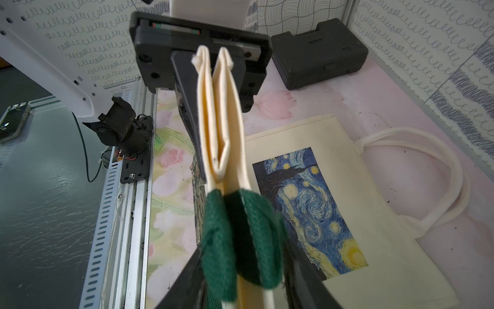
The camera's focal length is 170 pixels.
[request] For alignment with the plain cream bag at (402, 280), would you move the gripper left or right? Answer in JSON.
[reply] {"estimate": "right"}
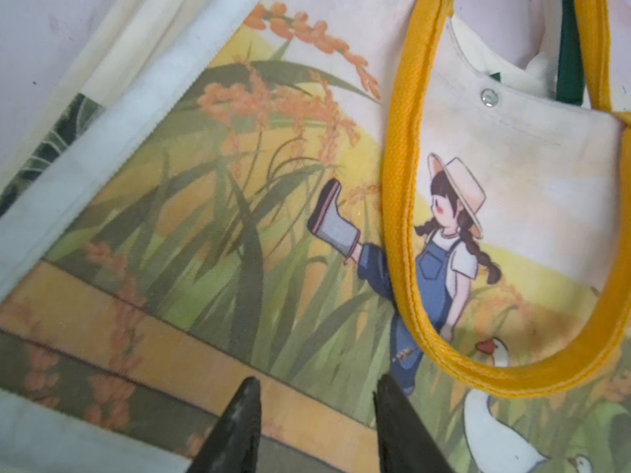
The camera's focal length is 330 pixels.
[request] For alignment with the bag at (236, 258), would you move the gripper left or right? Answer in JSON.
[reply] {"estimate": "left"}
